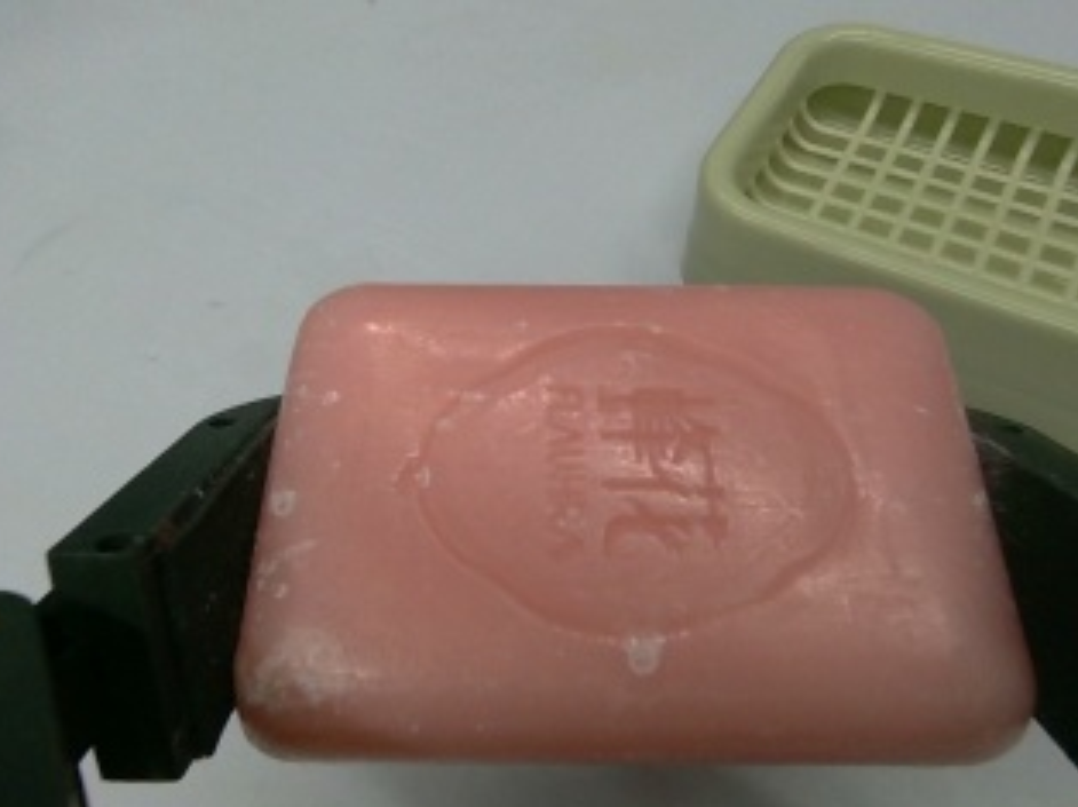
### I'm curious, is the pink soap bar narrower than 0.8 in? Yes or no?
No

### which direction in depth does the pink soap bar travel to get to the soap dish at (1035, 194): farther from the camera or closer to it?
farther

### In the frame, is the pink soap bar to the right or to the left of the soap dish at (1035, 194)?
left

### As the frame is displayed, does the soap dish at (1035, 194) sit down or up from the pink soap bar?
up

